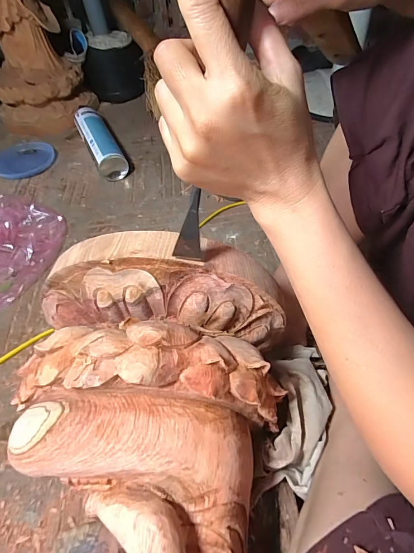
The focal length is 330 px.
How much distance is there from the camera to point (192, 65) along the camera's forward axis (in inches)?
6.12

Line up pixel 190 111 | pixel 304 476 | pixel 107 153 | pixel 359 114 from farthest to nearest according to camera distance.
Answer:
pixel 107 153 → pixel 304 476 → pixel 359 114 → pixel 190 111

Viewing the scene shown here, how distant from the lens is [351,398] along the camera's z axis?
0.216 m

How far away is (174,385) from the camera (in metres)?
0.260

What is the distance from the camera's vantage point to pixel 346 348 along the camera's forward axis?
0.206 meters

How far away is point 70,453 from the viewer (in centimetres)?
24.7

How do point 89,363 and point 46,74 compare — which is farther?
point 46,74

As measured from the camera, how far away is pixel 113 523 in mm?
249

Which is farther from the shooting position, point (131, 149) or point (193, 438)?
point (131, 149)

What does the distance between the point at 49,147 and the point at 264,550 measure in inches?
34.51

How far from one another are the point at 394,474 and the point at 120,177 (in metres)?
0.707

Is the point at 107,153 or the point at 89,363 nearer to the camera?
the point at 89,363

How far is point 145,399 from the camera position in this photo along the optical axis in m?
0.266

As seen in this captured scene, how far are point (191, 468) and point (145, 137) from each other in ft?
2.614

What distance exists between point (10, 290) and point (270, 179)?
1.810 ft

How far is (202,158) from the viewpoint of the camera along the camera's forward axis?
17.1 centimetres

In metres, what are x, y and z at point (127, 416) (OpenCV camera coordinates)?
(-0.052, 0.090, 0.257)

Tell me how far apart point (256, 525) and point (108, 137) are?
0.761 m

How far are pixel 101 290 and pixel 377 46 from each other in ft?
1.138

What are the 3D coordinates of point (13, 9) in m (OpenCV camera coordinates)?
(-0.436, -0.616, 0.709)

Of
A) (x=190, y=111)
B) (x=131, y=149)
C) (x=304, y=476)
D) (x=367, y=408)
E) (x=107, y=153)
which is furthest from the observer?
(x=131, y=149)

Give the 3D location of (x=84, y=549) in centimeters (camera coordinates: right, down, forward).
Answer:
(-9.6, 21.4, 32.8)

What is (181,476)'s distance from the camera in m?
0.253
